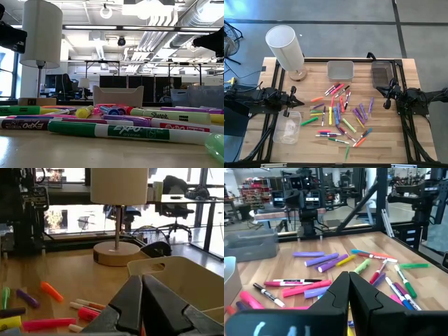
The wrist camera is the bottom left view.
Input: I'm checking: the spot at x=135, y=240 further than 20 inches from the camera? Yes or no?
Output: yes
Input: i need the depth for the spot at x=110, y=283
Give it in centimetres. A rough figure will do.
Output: 55 centimetres
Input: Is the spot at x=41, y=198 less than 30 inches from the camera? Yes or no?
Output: yes
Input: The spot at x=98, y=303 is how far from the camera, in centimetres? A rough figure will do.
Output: 47 centimetres
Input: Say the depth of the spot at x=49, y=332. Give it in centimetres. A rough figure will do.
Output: 38 centimetres
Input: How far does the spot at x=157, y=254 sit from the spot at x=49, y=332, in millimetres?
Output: 424 millimetres
